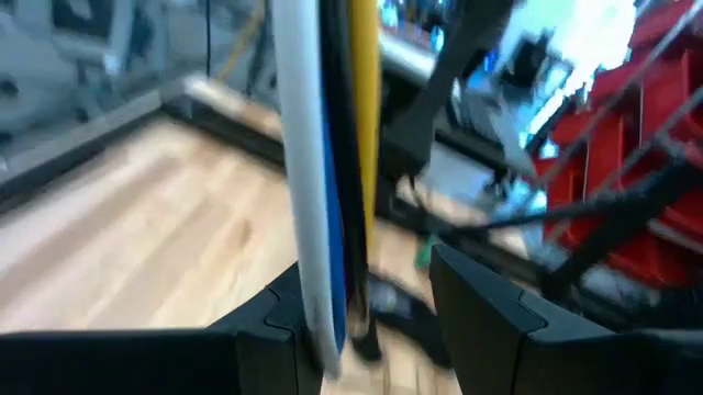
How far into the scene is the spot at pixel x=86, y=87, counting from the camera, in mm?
About 1579 mm
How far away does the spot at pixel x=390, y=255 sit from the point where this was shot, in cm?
About 54.7 cm
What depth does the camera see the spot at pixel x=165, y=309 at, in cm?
About 34.2 cm
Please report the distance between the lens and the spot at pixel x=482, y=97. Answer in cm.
About 123.0 cm
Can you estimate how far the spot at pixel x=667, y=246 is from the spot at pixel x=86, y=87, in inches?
About 118.3 in
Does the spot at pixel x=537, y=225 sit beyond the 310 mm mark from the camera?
Yep
